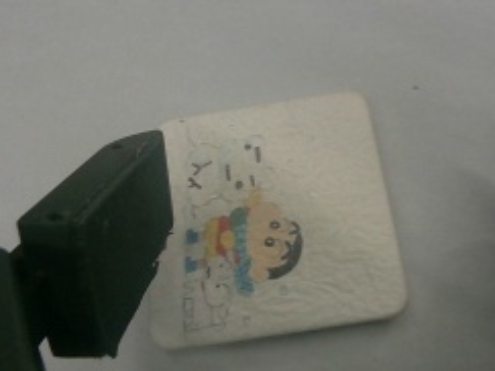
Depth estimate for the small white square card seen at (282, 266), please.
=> 99 millimeters
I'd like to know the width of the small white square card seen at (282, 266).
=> 51 millimeters
